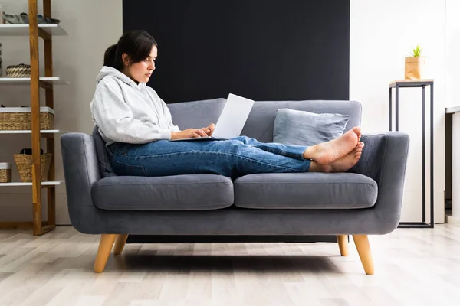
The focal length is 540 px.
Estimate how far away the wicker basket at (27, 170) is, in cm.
385.5
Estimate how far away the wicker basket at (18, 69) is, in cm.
390.2
